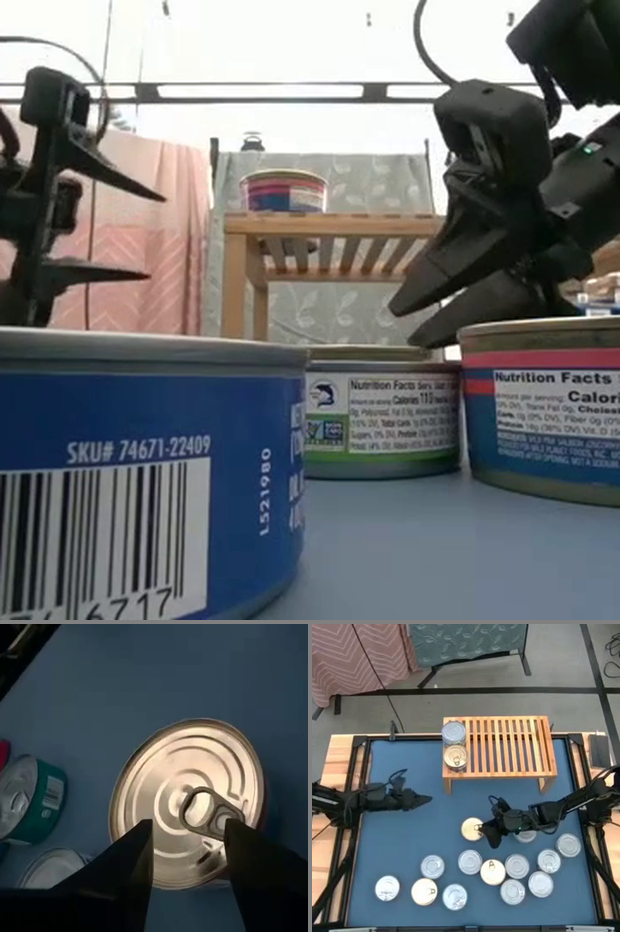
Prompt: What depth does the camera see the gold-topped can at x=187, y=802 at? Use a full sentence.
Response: Relative to the camera, the gold-topped can at x=187, y=802 sits at a depth of 0.127 m.

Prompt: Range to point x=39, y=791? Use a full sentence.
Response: Point x=39, y=791 sits 0.248 m from the camera.

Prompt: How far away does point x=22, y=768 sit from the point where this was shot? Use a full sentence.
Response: Point x=22, y=768 is at a depth of 0.270 m.

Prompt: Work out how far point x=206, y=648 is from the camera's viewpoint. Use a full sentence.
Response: Judging by eye, point x=206, y=648 is 0.235 m from the camera.

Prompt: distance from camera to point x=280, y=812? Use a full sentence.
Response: Point x=280, y=812 has a depth from the camera of 0.149 m.

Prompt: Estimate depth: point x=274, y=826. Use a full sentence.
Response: In camera coordinates, point x=274, y=826 has a depth of 0.148 m.

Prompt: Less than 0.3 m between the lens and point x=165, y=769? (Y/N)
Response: Y

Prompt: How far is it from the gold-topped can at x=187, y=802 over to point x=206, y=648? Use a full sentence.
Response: The straight-line distance between the gold-topped can at x=187, y=802 and point x=206, y=648 is 0.164 m.

